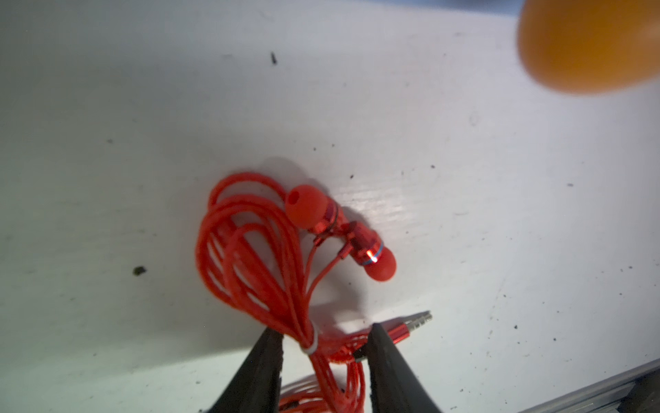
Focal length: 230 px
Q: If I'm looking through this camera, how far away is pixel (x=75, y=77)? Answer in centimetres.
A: 5.3 cm.
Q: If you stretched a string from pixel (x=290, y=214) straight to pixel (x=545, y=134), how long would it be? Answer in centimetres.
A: The distance is about 9.8 cm.
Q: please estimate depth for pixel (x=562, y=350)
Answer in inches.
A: Somewhere near 6.3 in.
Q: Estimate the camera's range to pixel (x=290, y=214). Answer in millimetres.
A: Maybe 67 mm.
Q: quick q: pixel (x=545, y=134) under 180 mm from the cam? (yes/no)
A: yes
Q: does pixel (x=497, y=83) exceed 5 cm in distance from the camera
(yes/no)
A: yes
